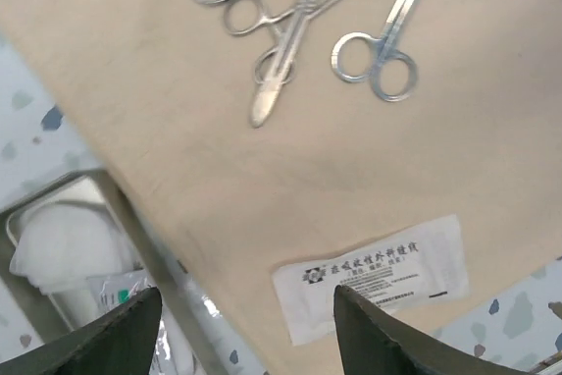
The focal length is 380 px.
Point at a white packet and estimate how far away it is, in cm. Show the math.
Position in the image: (414, 268)
Edges: (281, 307), (463, 254)
Size in the image = sqrt((463 - 281)^2 + (307 - 254)^2) = 190 px
Actual size: about 12.7 cm
Depth = focal length * actual size / size in the image = 380 * 12.7 / 190 = 25.4 cm
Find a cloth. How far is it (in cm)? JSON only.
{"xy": [344, 168], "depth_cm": 24.5}
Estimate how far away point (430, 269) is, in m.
0.254
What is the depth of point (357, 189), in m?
0.248
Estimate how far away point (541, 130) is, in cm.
23.9
